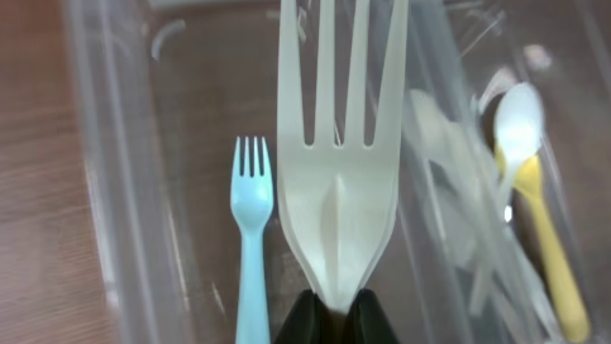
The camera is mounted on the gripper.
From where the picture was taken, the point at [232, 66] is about 27.7 centimetres away.
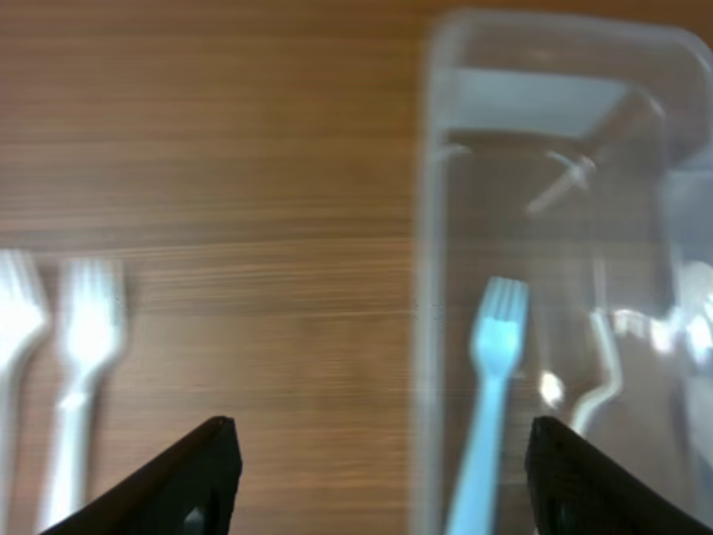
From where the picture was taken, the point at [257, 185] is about 29.8 centimetres away.
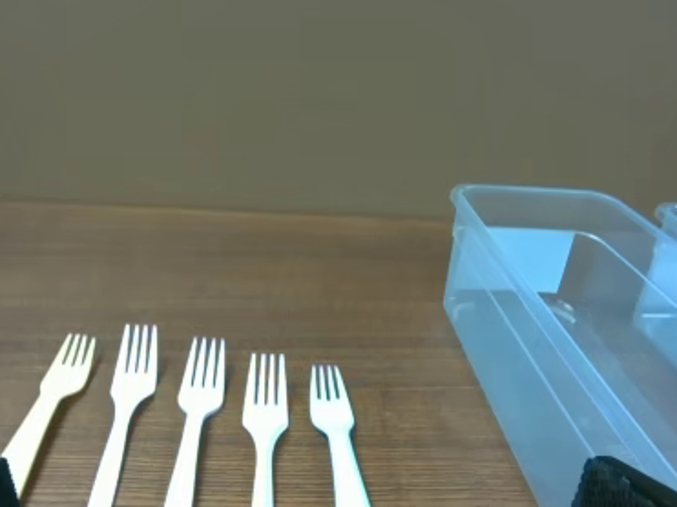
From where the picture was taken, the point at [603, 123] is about 62.3 centimetres away.
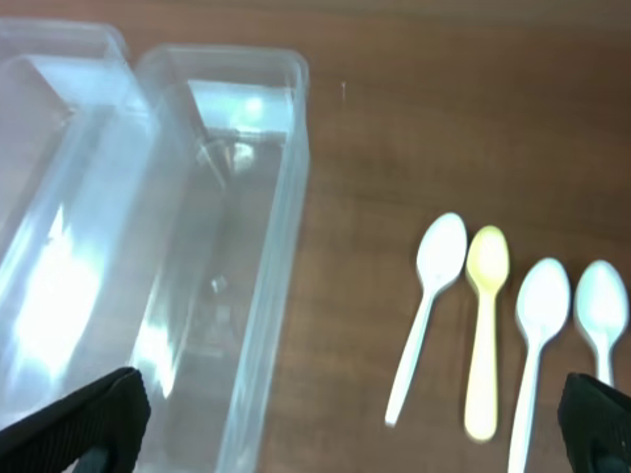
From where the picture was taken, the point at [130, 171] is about 41.8 centimetres away.
